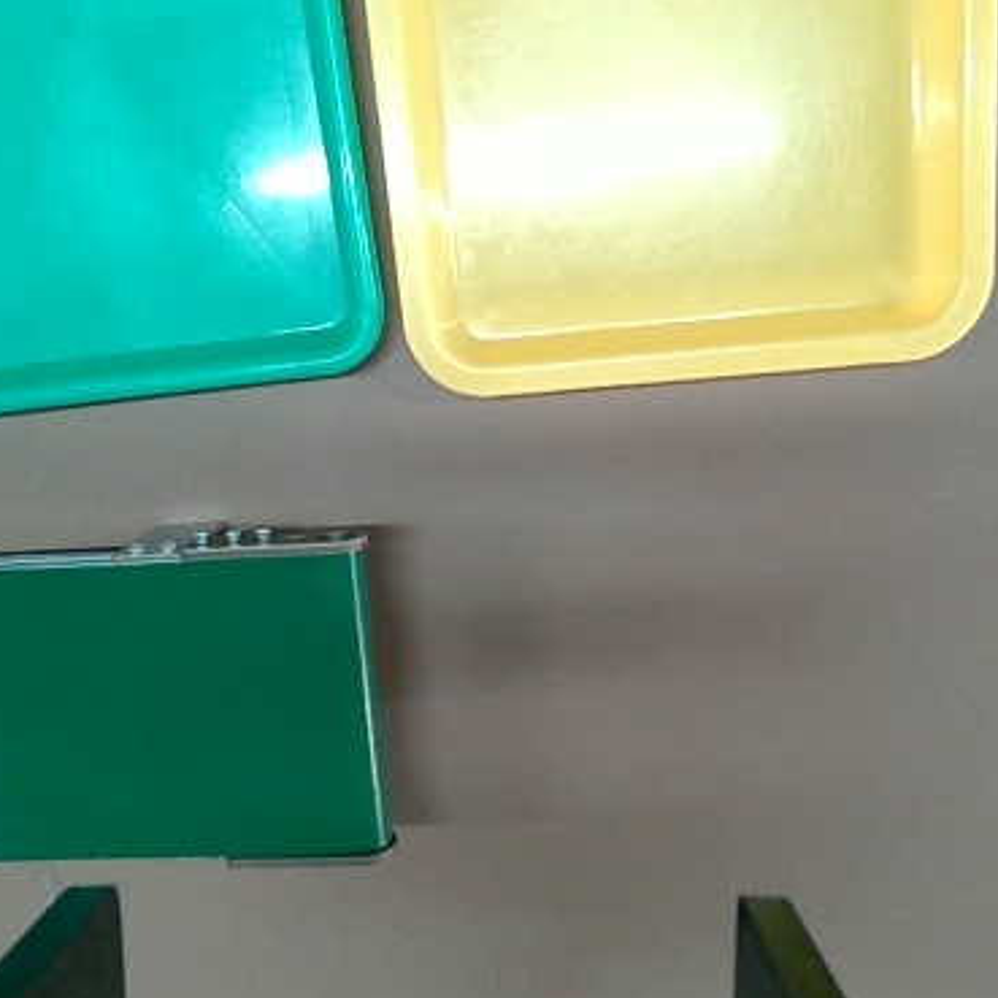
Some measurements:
lateral correction for the yellow tray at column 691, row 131 (cm) = 9.8 to the right
the yellow tray vertical offset from gripper line, end-effector frame (cm) = 20.9 up
fingertips to the yellow tray along approach axis (cm) = 34.0
